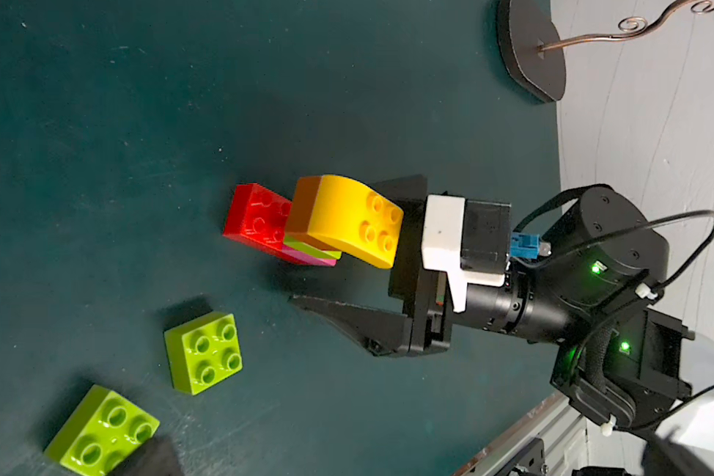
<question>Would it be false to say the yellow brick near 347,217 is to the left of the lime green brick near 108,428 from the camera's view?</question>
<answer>Yes.</answer>
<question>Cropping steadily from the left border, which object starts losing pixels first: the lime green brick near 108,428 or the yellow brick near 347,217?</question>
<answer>The lime green brick.</answer>
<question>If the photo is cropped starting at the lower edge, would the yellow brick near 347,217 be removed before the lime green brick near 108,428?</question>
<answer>No.</answer>
